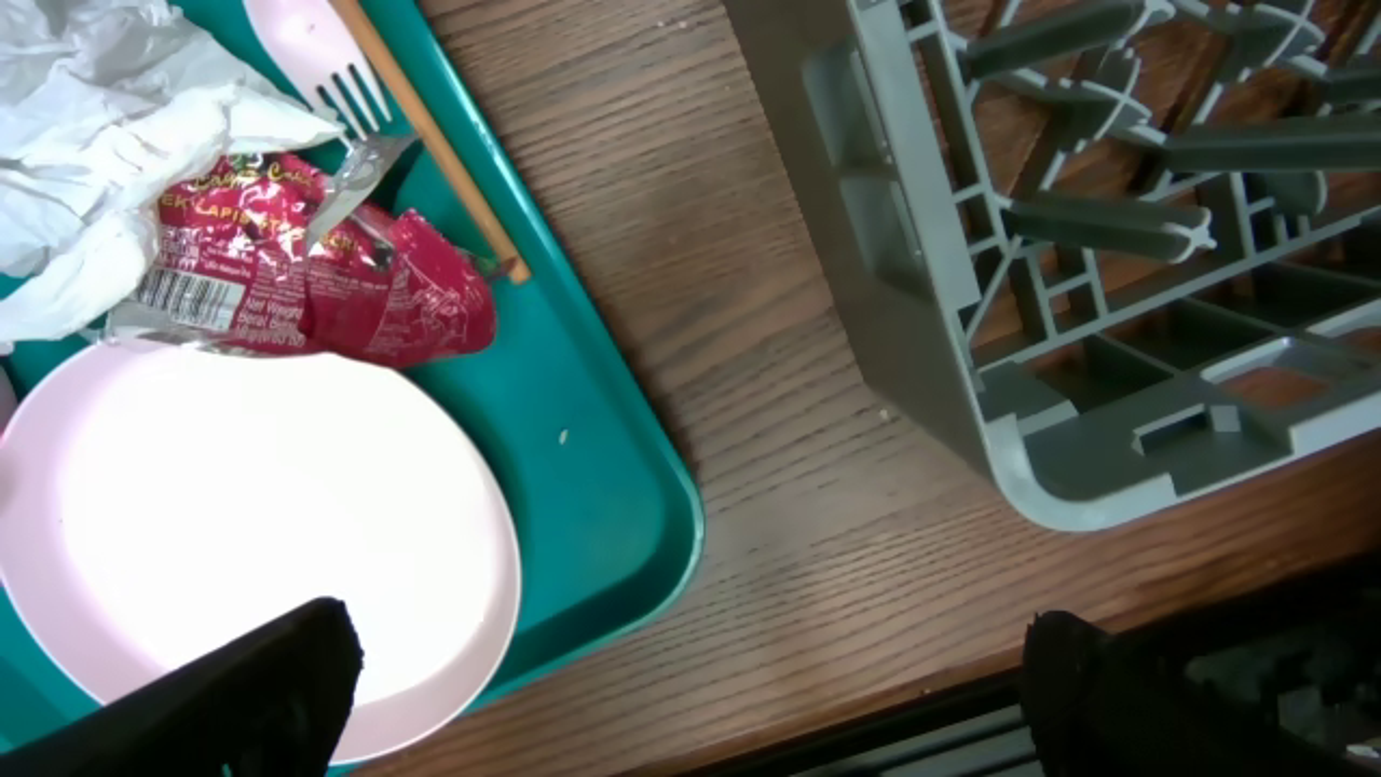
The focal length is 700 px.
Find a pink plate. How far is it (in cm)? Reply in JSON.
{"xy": [231, 486], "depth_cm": 26.6}
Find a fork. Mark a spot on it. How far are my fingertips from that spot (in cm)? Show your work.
Where the fingertips would meet: pixel (685, 638), depth ≈ 9.5 cm
Fork: pixel (305, 35), depth ≈ 21.6 cm
Forward = object depth − fingertip depth = 21.6 − 9.5 = 12.1 cm
Right of the fingertips ≈ -11.9 cm
Down from the fingertips ≈ -14.4 cm
Distance = √(forward² + right² + down²) = √(12.1² + (-11.9)² + (-14.4)²) = 22.3 cm
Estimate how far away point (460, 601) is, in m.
0.283
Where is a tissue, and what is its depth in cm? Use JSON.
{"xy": [132, 100], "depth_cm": 19.0}
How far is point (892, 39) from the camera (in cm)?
13.8
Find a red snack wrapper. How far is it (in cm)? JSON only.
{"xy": [376, 294], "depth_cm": 23.1}
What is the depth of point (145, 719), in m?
0.062
